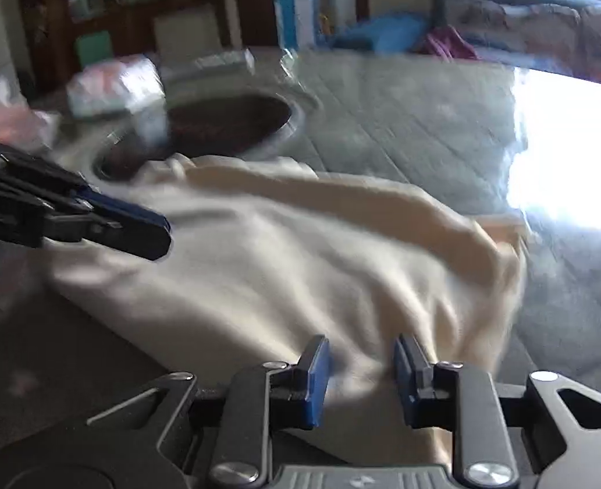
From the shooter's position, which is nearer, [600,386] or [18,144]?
[600,386]

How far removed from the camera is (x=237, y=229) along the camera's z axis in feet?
0.827

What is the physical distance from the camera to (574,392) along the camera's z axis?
72mm

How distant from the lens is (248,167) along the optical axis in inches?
11.91

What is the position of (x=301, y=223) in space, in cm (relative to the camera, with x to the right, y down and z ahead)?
(0.0, -1.2, 25.4)

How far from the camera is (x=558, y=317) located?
194 millimetres

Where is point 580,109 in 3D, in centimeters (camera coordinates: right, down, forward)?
(31.6, -15.7, 40.4)

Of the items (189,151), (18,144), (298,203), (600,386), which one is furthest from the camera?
(18,144)

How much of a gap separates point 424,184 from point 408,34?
1.453 m

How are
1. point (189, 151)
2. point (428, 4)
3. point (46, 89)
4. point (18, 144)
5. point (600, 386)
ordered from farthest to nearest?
point (46, 89), point (428, 4), point (18, 144), point (189, 151), point (600, 386)

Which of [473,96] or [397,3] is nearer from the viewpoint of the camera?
[473,96]

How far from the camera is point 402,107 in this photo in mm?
439

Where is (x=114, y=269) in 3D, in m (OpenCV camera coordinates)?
(-0.109, 0.015, 0.237)

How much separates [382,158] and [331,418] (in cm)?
25.0

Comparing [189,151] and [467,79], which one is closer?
[189,151]

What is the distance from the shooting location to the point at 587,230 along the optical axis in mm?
244

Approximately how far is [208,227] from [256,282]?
0.222 feet

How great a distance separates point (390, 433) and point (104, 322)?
166 millimetres

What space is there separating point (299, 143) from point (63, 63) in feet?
12.796

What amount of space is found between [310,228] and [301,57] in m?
0.516

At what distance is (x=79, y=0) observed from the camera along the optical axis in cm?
357.7

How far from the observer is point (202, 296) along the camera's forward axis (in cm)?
20.5

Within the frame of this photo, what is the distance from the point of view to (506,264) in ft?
0.672
